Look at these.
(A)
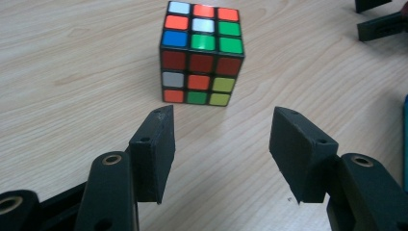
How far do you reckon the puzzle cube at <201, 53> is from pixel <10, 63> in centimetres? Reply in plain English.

It comes to 17.1 centimeters.

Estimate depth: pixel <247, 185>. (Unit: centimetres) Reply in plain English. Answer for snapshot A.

Somewhere near 14.6 centimeters.

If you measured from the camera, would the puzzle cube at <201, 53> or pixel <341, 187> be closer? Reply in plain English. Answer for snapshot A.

Pixel <341, 187> is closer.

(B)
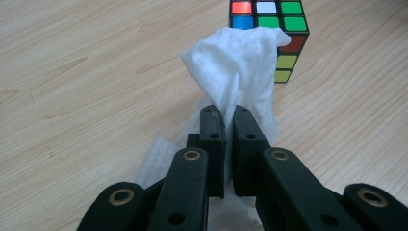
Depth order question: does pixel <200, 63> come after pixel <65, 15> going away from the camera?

no

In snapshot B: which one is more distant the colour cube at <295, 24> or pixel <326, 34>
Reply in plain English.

That would be pixel <326, 34>.

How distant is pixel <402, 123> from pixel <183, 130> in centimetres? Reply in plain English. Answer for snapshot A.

Close to 20.7 centimeters.

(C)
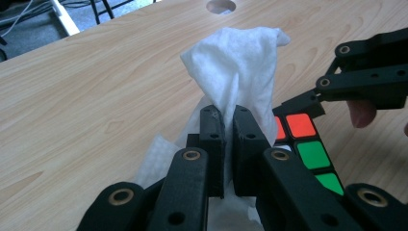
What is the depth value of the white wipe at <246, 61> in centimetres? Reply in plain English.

Looks like 9.8 centimeters.

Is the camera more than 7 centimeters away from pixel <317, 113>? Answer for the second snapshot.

yes

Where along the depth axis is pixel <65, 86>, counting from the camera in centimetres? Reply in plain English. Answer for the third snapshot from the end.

I'd say 17.2 centimeters.

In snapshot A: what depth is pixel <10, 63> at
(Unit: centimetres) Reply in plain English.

That's 17.8 centimeters.

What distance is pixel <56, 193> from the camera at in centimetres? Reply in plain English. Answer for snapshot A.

I'd say 12.8 centimeters.

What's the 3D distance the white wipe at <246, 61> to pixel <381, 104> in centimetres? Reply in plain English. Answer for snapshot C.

Somewhere around 9.9 centimeters.

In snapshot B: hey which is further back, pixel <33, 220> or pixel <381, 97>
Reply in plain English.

My answer is pixel <381, 97>.

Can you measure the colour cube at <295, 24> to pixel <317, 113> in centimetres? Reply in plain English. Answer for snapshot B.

My estimate is 7.5 centimeters.

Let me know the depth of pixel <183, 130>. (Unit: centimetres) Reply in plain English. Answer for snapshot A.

About 16.4 centimeters.

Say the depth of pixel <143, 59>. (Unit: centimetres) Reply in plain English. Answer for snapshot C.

Roughly 27.8 centimeters from the viewpoint.

